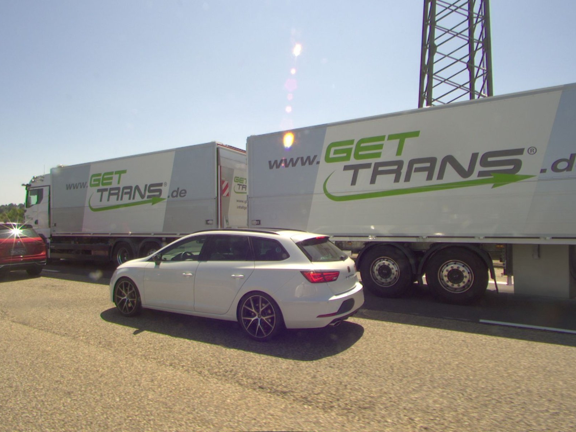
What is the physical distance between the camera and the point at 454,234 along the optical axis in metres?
6.64

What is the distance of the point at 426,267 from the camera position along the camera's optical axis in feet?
24.1

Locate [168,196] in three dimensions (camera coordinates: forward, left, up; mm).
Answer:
(10305, 3525, 541)

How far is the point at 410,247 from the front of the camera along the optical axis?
750 cm

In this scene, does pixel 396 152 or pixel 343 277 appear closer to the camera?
pixel 343 277

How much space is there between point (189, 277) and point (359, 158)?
14.2ft

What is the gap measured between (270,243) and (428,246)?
4009 mm

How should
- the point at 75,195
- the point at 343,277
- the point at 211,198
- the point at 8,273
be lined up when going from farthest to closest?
the point at 75,195 → the point at 8,273 → the point at 211,198 → the point at 343,277

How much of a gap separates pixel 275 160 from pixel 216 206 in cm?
214

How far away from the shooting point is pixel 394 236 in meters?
7.15

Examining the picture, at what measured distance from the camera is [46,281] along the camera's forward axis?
940 cm

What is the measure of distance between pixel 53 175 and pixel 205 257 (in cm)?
1108

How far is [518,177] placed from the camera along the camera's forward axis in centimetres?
621

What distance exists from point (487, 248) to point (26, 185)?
16.3 m

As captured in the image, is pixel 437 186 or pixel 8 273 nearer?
pixel 437 186

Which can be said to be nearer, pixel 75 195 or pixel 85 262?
pixel 75 195

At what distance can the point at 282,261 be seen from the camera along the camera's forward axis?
4.54m

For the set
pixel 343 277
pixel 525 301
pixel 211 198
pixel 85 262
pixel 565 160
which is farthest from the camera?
pixel 85 262

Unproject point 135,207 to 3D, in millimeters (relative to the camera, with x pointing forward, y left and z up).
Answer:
(10911, 4775, 253)

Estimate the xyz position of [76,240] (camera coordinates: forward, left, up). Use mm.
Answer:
(13243, 8147, -898)

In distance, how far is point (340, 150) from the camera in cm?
776

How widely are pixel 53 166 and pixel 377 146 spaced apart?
1239cm

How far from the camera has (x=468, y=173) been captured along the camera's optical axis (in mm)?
6554
